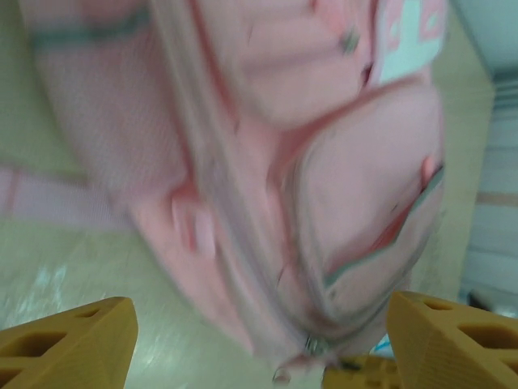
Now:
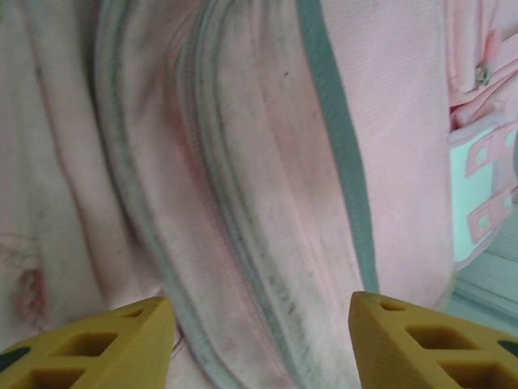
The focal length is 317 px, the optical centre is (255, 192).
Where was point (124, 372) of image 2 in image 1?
on the gripper
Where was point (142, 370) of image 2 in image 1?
on the gripper
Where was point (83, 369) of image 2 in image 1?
on the gripper
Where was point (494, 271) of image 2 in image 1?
[495, 270]
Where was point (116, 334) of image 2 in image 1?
on the gripper
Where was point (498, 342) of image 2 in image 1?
on the gripper
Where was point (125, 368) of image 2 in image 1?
on the gripper
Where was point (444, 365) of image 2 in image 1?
on the gripper
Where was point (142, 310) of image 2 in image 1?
on the gripper
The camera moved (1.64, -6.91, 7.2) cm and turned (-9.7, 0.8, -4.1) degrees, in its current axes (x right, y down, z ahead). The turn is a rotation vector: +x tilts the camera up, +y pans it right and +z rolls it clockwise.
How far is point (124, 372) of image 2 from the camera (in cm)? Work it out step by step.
Same point in image 1: it moves with the camera, so can't triangulate
Depth by eye ≈ 6.3 cm
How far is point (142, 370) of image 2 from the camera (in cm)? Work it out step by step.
Same point in image 1: it moves with the camera, so can't triangulate
Depth by eye ≈ 7.2 cm
